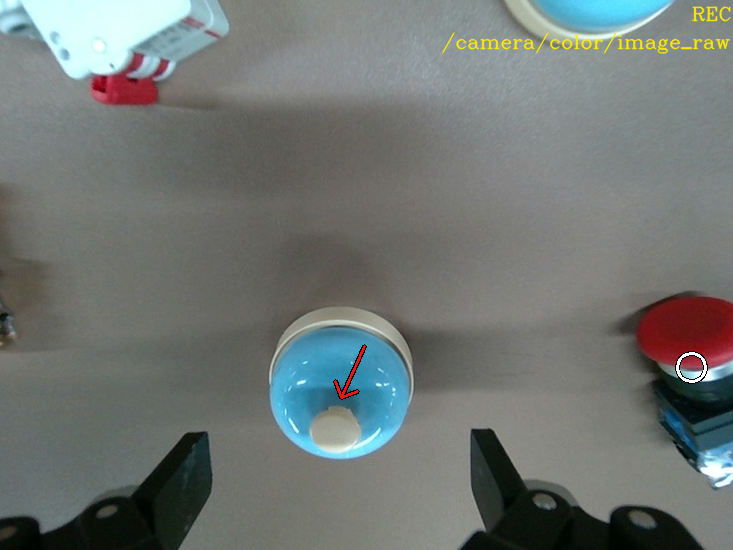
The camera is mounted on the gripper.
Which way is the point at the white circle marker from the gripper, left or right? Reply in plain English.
Right, that's it.
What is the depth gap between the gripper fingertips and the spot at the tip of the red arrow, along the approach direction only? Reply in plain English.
Approximately 0.8 cm.
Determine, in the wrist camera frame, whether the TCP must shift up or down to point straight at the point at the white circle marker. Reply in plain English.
It has to go up to point at the point at the white circle marker.
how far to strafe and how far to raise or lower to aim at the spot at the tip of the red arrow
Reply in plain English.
Move the gripper 0.0 cm to the right and 1.3 cm up.
